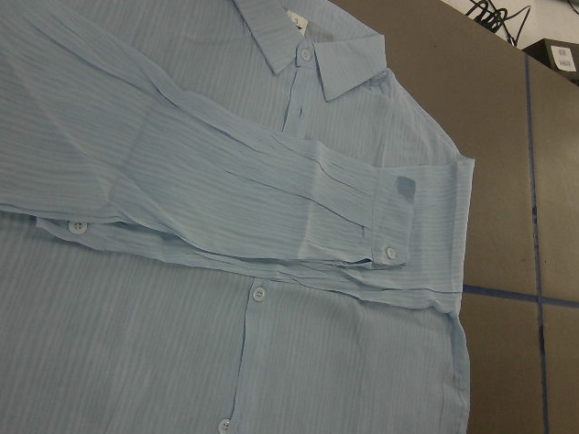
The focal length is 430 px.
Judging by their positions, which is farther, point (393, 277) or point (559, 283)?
point (559, 283)

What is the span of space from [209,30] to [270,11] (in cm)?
7.9

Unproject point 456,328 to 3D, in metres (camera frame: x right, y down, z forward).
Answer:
(0.195, 0.130, 0.496)

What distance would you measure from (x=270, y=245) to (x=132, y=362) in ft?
0.493

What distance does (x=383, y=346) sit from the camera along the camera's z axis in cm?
44.5

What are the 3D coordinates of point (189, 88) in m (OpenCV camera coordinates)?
(-0.090, -0.116, 0.385)

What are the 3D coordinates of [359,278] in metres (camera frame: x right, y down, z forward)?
(0.072, 0.064, 0.438)

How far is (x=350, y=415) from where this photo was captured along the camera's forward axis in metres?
0.411

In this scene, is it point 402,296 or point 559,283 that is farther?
point 559,283

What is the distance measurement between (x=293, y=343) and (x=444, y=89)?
40.3 cm

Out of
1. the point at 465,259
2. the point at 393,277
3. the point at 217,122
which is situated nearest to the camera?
the point at 217,122

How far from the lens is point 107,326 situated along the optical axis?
0.317 meters

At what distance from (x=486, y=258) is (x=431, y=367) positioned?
0.176 meters

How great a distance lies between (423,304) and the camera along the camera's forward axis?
47.6cm

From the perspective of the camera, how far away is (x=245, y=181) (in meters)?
0.395

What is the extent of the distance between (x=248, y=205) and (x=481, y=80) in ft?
1.450

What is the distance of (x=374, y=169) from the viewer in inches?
18.94

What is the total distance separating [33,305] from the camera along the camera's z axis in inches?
11.62

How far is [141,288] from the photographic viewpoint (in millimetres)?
333

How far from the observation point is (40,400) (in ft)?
0.943

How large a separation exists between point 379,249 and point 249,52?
0.244 meters

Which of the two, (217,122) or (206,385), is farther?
(217,122)

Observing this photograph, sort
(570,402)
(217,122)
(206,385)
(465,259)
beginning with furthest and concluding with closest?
(570,402)
(465,259)
(217,122)
(206,385)
